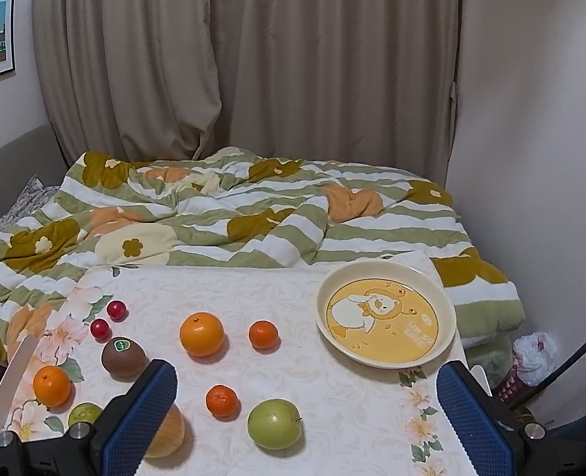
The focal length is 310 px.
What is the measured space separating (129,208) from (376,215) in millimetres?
871

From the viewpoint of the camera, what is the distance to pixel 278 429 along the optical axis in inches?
9.89

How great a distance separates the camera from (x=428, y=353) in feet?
1.161

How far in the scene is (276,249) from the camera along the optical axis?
764mm

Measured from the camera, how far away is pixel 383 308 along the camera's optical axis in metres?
0.429

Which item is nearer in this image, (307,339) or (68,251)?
(307,339)

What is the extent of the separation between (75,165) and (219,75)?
2.499ft

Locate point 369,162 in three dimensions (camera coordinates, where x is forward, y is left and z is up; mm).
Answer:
(1562, -393, 403)

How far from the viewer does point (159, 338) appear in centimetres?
39.2

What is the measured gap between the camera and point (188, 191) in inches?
42.32

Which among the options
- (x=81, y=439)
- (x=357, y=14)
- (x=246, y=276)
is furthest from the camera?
(x=357, y=14)

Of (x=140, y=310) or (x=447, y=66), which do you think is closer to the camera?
(x=140, y=310)

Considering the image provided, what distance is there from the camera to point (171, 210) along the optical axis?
1059 mm

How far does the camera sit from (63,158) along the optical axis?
1.418m

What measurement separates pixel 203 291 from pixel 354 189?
854 millimetres

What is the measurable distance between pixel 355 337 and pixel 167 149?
1.403m

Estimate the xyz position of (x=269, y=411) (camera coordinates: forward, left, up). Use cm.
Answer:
(26.5, 2.4, -16.6)

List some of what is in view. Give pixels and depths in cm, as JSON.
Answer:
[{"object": "cartoon duck", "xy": [387, 312], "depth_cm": 42.2}, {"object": "green apple", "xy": [275, 423], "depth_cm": 25.5}, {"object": "white plastic bag", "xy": [534, 349], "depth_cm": 62.1}]
